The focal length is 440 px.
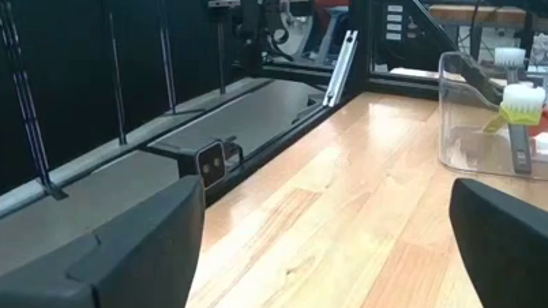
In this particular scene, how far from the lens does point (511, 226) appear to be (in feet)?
0.263

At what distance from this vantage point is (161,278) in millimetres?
83

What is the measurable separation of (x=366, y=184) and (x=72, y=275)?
0.450m

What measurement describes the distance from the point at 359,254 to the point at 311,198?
0.330 feet

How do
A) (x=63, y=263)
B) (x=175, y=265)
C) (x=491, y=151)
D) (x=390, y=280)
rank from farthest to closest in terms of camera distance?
(x=491, y=151)
(x=390, y=280)
(x=175, y=265)
(x=63, y=263)

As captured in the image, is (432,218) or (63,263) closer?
(63,263)

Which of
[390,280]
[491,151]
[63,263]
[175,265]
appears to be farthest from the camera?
[491,151]

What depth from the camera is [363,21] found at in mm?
821

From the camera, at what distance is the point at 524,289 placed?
0.078 meters

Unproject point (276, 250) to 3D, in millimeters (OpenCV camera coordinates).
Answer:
(2, 85, 396)

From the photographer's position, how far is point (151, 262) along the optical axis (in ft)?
0.256

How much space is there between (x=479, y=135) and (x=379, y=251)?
0.235m

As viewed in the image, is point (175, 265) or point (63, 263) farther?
point (175, 265)

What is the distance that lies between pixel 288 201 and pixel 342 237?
8.5cm

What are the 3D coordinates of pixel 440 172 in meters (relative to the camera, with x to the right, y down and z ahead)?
(0.195, 0.021, 0.510)

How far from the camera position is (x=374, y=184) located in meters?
0.491

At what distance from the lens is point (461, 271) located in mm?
357

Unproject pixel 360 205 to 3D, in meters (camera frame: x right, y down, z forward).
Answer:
(0.089, 0.052, 0.455)

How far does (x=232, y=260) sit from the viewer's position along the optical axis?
386mm

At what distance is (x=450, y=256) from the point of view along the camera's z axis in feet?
1.230

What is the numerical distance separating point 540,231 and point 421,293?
288 mm
